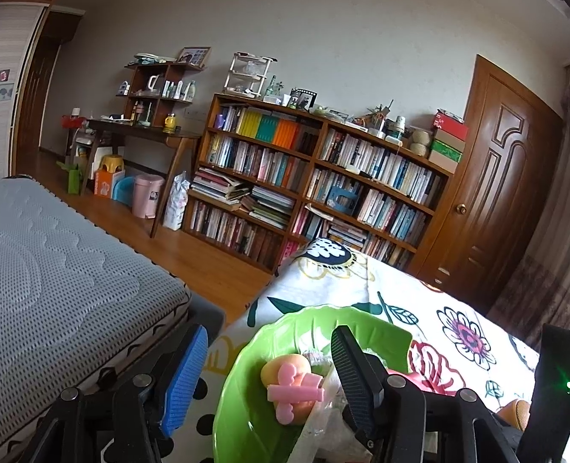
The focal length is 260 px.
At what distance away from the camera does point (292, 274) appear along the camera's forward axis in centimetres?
37.1

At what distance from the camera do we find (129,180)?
6.599ft

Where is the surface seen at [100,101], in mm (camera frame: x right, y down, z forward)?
(-2005, -1548, 2135)

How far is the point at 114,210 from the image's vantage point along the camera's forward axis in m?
1.842

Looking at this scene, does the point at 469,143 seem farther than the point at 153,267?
Yes

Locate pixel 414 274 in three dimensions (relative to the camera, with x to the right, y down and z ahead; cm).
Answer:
(88.3, 26.6, 160.5)

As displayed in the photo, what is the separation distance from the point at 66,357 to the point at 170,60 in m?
2.349

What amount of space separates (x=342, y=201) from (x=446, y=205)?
719 mm

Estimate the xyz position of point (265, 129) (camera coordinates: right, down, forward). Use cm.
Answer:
(-11.8, -67.5, 164.1)

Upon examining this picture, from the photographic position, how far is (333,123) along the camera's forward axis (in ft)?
4.683

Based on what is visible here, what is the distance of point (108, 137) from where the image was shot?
6.740 ft

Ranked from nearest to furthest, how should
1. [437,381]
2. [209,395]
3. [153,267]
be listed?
[209,395]
[437,381]
[153,267]

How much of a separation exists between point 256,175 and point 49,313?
1.460 m

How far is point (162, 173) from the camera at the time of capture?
2.099 m

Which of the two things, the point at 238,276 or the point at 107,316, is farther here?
the point at 238,276

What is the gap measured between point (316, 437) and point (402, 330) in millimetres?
171

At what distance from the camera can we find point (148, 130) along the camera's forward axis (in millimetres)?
1576

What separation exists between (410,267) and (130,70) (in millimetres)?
3033

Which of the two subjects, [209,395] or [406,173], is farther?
[406,173]

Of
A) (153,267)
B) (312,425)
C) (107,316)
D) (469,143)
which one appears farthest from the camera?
(469,143)

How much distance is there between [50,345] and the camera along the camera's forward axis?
35.4cm

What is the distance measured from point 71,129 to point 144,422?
3.603 meters

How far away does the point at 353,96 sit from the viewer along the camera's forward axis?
151.5 cm
